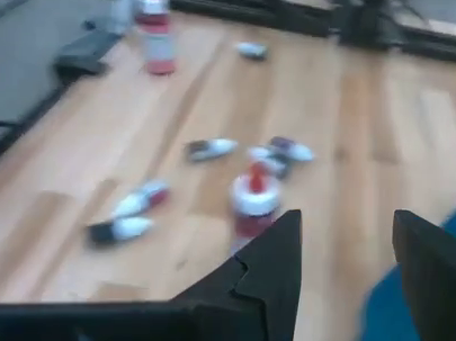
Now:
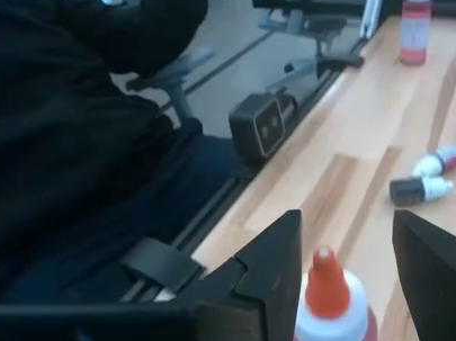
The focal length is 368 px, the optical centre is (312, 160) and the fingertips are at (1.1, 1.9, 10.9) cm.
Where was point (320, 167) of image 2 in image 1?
[21, 207]
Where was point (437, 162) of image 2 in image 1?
[138, 200]
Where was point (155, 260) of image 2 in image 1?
out of view
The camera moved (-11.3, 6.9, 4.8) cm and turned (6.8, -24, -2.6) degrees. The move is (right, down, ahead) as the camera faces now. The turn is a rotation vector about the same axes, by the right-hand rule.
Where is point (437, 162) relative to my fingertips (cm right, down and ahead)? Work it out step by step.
In image 1: (138, 200)
Lens distortion: small
With the camera's turn undone = (138, 200) rotated by (-6.8, 24, 2.6) degrees = (300, 235)
Shift in x = 300 - 437 = -137 px
Pixels from centre = 300 - 312 = -12 px
Depth = (focal length × move right - pixels from centre × move ahead) / shift = (368 × (-11.3) - (-12) × 4.8) / (-137) = (-4158.4 - (-57.6)) / (-137) = -4100.8 / (-137) = 29.9 cm
Right of the camera = (x - centre x) × depth / focal length = (437 - 312) × 29.9 / 368 = 10.2 cm
Down from the camera = (y - centre y) × depth / focal length = (162 - 160) × 29.9 / 368 = 0.2 cm
Offset = (right, down, depth) - fingertips = (10.2, 0.2, 29.9) - (1.1, 1.9, 10.9) = (9.1, -1.7, 19.0) cm
Between the fingers? no
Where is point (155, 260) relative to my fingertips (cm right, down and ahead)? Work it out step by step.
In image 1: out of view, so can't triangulate
Depth by eye ≈ 25.1 cm
Right of the camera = (x - centre x) × depth / focal length = (155 - 312) × 25.1 / 368 = -10.7 cm
Down from the camera = (y - centre y) × depth / focal length = (260 - 160) × 25.1 / 368 = 6.8 cm
Offset = (right, down, depth) - fingertips = (-10.7, 6.8, 25.1) - (1.1, 1.9, 10.9) = (-11.8, 4.9, 14.2) cm
Between the fingers? no
